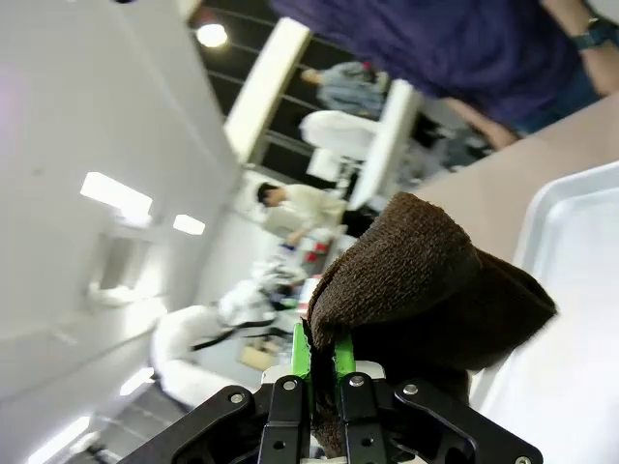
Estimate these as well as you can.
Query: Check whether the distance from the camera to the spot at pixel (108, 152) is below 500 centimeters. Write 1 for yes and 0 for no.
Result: 1
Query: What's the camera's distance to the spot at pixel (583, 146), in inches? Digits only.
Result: 13.9
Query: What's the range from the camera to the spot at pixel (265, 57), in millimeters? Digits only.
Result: 5084
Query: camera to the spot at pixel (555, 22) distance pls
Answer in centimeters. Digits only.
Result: 38.6
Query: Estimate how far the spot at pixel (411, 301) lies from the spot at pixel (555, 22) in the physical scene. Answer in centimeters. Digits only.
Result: 57.4
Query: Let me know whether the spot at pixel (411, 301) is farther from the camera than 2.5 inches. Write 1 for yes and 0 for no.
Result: 1
